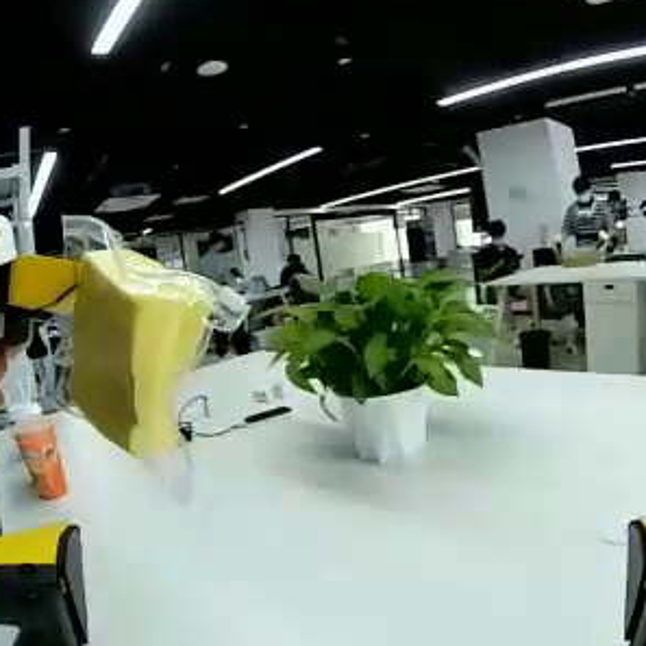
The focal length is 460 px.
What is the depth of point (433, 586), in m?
0.439
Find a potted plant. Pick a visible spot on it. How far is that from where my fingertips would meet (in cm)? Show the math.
Where the fingertips would meet: pixel (394, 516), depth ≈ 12.8 cm
Potted plant: pixel (379, 342), depth ≈ 65.9 cm
Forward = object depth - fingertip depth = 65.9 - 12.8 = 53.1 cm
Right of the fingertips ≈ 2.2 cm
Down from the fingertips ≈ -3.6 cm
Distance = √(forward² + right² + down²) = √(53.1² + 2.2² + (-3.6)²) = 53.3 cm
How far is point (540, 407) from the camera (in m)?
0.864
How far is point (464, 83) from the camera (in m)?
3.907
